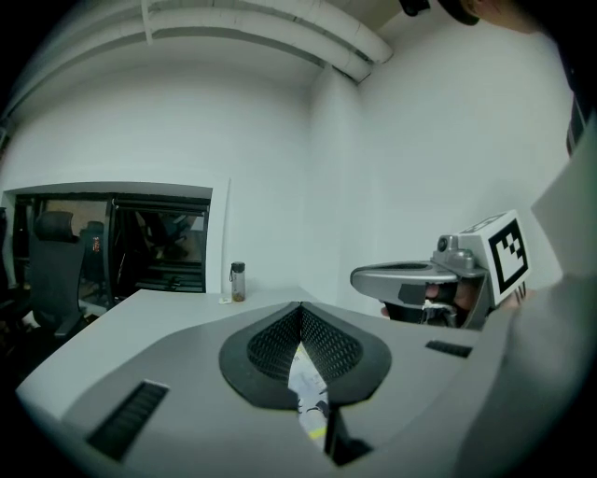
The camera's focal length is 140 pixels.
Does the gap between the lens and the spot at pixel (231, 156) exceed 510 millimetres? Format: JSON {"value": true}
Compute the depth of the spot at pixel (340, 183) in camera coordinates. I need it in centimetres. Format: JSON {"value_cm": 65.2}
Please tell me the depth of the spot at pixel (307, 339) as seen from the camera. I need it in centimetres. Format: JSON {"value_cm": 9.2}
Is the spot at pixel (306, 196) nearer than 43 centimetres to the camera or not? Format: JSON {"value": false}
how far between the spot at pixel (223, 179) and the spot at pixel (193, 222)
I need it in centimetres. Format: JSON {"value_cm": 46.7}
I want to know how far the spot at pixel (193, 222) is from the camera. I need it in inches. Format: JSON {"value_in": 36.6}
